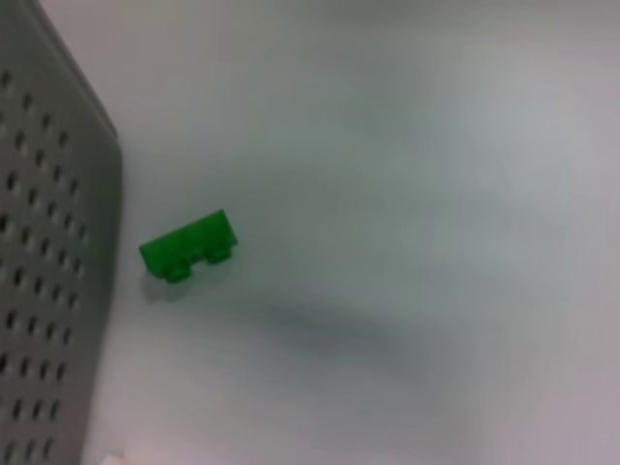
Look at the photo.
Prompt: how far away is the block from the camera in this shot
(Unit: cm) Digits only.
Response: 20.0

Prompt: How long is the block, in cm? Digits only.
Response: 3.1

